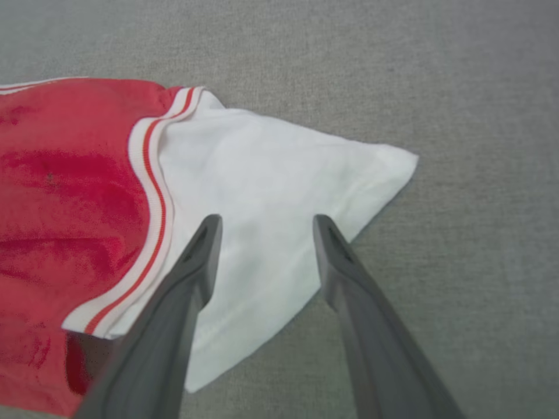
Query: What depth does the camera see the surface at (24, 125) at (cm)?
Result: 15.3cm
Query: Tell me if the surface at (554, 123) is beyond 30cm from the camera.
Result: Nope
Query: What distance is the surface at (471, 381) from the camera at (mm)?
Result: 118mm
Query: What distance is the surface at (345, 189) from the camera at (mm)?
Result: 136mm
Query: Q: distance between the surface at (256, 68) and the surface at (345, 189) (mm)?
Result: 98mm
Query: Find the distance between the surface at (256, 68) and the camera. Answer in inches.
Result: 6.8in
